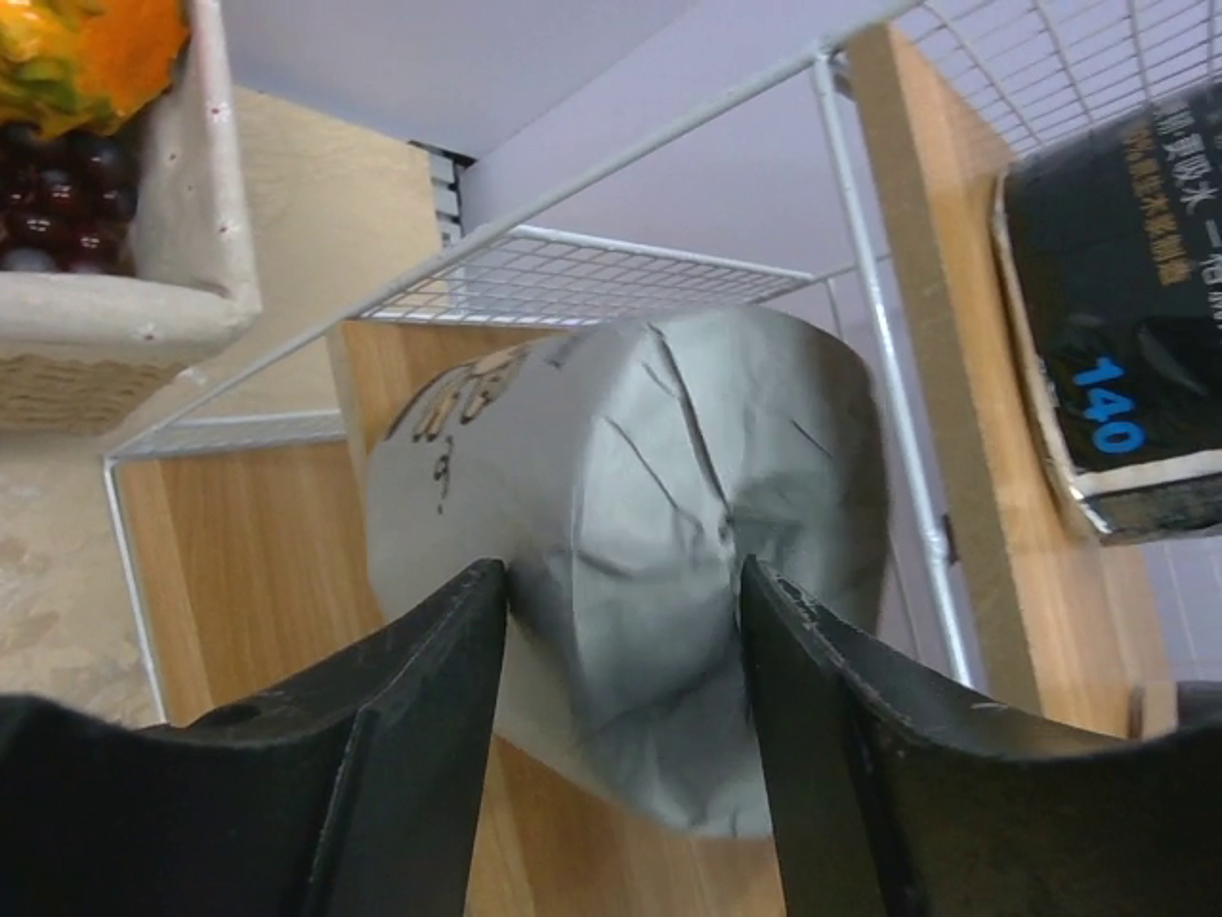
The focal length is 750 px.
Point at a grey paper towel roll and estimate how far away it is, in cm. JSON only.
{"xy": [617, 459], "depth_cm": 12.7}
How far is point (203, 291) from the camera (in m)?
0.27
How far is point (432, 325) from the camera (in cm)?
25.8
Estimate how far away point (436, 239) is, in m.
0.59
